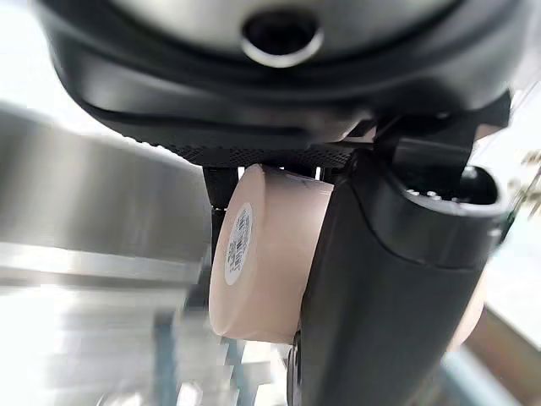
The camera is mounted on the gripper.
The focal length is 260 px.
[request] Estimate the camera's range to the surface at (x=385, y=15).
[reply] 4.0 cm.
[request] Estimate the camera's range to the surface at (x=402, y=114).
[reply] 5.4 cm.
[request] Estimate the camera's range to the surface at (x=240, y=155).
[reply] 9.7 cm.
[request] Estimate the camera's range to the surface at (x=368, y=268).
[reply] 6.0 cm.
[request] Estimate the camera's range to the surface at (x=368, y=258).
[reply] 6.0 cm.
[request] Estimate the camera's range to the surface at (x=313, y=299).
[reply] 7.7 cm.
